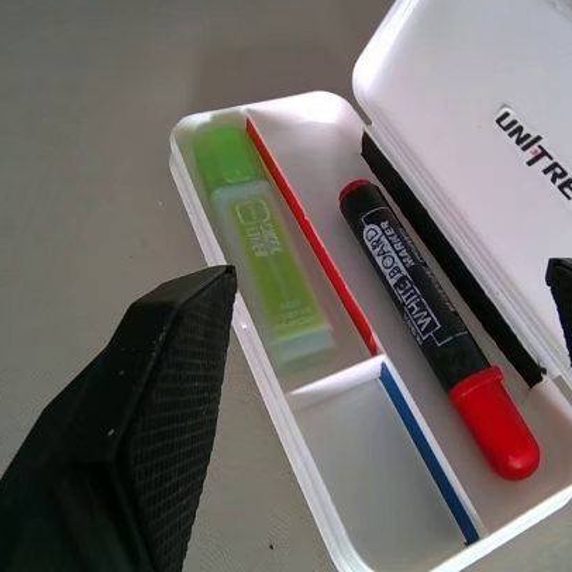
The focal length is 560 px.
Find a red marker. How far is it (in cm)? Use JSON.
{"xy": [472, 382], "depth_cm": 18.1}
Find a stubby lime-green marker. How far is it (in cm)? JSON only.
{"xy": [293, 328], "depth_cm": 18.8}
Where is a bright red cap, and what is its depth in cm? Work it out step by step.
Location: (490, 416)
Endpoints: (475, 438), (520, 415)
Apparent size = sqrt((520 - 475)**2 + (438 - 415)**2) = 51 px
Real size ~ 1.6 cm
Distance = focal length * real size / apparent size = 560 * 1.6 / 51 = 17.6 cm
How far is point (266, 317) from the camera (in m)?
0.19
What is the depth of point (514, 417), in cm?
17.5
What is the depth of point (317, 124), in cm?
26.8
